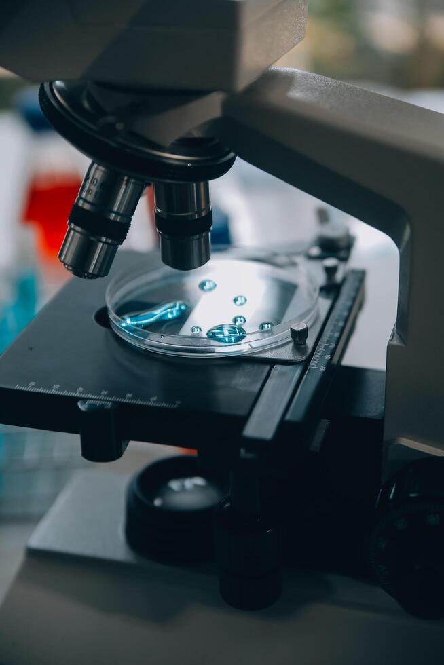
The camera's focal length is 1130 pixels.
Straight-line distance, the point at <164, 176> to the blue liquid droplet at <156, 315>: 3 inches.
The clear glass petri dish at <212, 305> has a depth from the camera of 19 inches.
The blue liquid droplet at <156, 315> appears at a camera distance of 19 inches.
